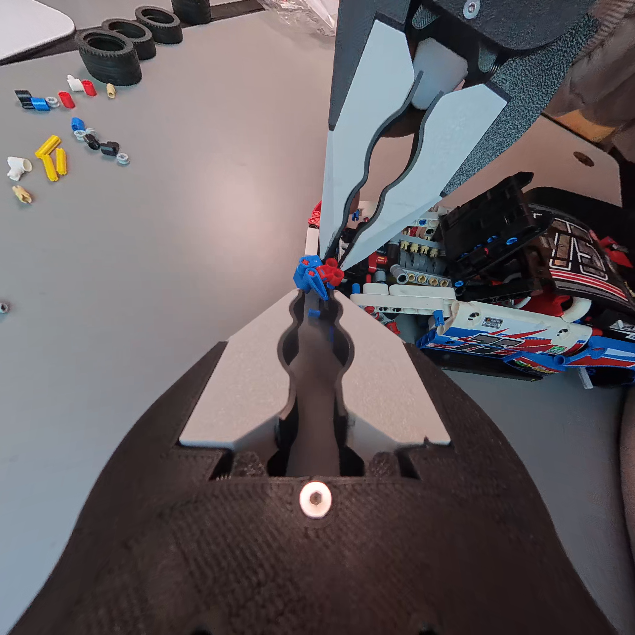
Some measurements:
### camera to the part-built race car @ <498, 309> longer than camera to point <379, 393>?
Yes.

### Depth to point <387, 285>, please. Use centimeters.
Around 16.3cm.

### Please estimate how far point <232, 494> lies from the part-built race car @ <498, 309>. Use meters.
Around 0.170m.

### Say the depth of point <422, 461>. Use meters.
Around 0.060m.

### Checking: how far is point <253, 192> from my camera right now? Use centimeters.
Around 22.1cm.

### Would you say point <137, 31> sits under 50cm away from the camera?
Yes.

